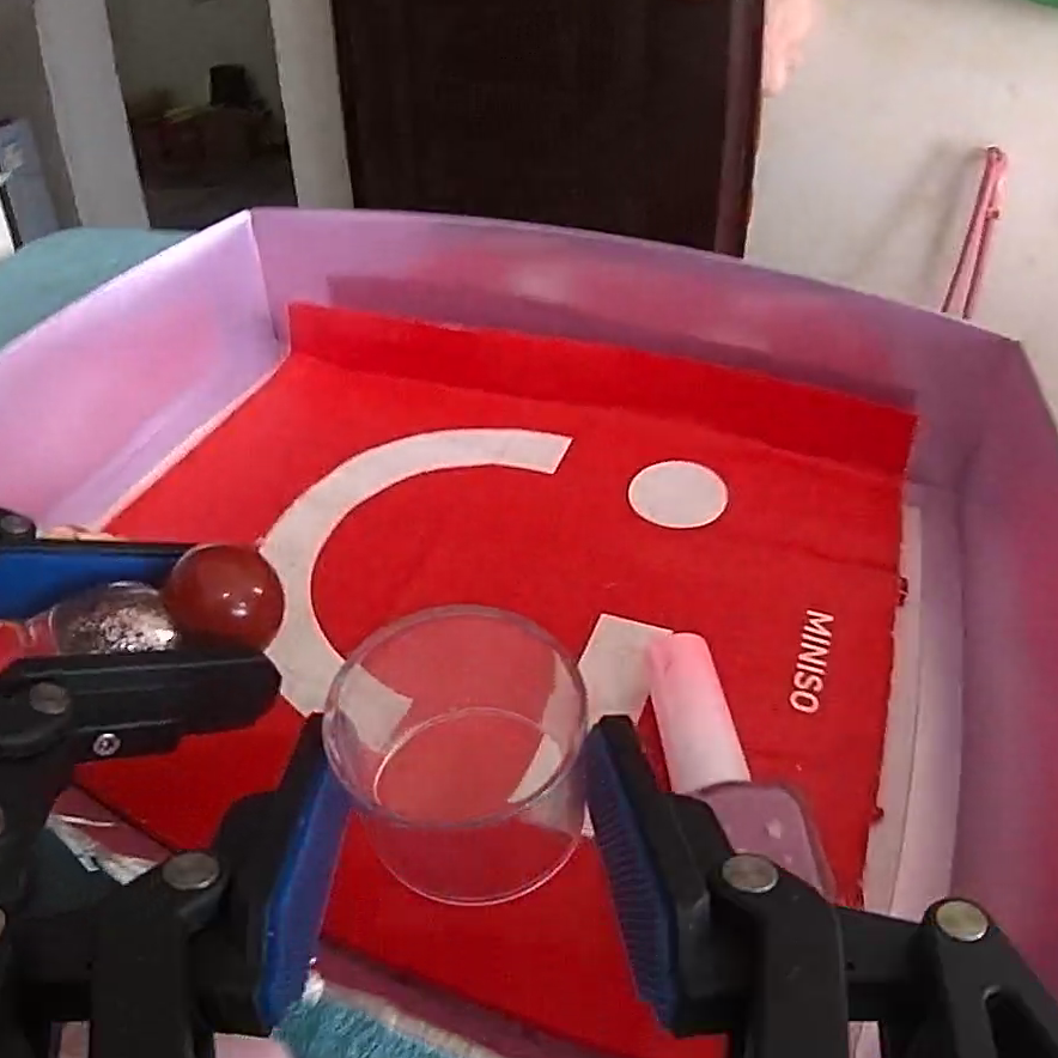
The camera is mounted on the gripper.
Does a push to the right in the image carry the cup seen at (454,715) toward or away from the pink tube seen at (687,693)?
Toward
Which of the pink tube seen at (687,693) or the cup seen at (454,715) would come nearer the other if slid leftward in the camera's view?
The pink tube
